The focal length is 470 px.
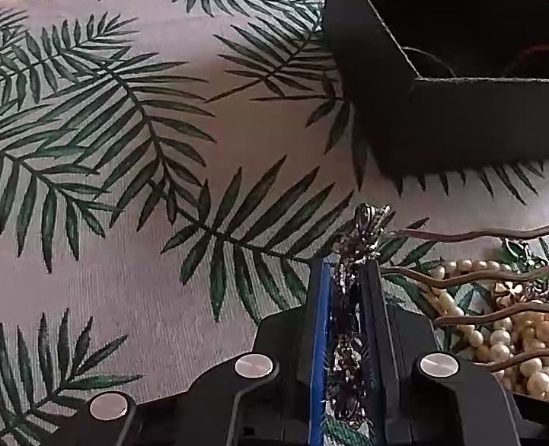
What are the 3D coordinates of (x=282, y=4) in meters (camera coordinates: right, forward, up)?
(0.002, 0.289, 0.145)

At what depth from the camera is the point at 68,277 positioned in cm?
16.6

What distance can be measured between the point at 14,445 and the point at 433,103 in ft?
0.649

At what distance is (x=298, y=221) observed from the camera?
0.189 meters

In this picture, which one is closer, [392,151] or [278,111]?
[392,151]

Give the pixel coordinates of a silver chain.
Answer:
(350, 310)

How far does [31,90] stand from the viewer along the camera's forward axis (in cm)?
22.5

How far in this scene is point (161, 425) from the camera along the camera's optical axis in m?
0.078

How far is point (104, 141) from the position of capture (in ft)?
0.679

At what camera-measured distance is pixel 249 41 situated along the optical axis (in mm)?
260

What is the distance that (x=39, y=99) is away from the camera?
221 millimetres

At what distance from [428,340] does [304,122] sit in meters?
0.151

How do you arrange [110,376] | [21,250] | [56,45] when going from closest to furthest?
[110,376] < [21,250] < [56,45]

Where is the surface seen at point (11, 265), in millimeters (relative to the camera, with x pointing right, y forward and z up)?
(-105, 166, -20)

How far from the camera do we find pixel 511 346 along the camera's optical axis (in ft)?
0.497

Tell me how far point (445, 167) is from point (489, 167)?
0.029 meters

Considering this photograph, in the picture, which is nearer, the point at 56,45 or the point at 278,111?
the point at 278,111

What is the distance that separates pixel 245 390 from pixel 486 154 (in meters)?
0.173
